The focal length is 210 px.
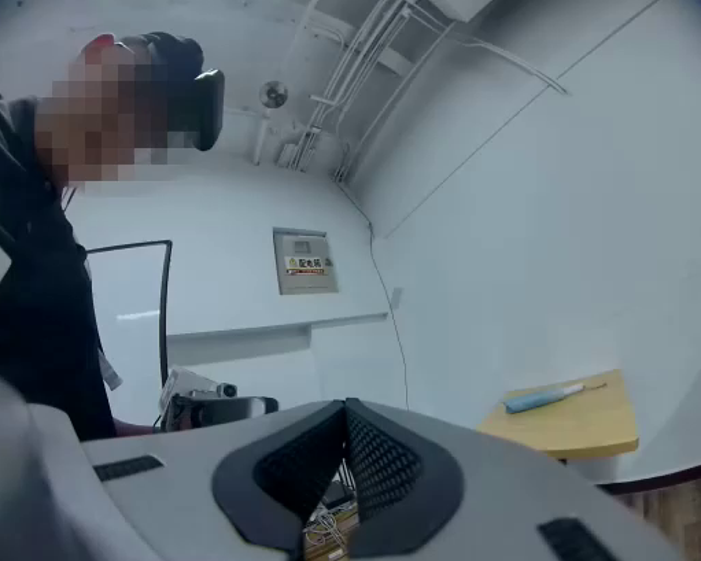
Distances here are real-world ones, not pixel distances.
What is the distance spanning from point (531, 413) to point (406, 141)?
1.934 m

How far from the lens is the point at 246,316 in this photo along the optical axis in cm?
112.3

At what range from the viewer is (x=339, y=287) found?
4.967 feet

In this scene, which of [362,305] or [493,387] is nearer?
[493,387]

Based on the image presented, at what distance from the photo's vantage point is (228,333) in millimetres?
1103

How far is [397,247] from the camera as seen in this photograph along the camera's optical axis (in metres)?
1.676

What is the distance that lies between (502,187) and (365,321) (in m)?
1.238

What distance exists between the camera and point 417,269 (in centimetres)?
149.6

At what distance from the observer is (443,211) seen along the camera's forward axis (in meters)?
1.308

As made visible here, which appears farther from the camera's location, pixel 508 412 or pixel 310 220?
pixel 310 220

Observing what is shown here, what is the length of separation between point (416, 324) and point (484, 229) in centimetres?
80.7

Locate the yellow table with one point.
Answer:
[576,434]

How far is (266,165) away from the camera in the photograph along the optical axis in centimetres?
176.0

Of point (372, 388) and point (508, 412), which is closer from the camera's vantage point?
point (508, 412)

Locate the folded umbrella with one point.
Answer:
(556, 394)

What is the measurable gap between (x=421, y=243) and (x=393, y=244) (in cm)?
29.3

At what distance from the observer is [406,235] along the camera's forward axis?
159.1 cm

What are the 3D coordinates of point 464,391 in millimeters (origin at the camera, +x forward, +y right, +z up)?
(1135, 748, -712)

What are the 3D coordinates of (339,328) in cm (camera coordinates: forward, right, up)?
(139.0, -7.6, -32.9)
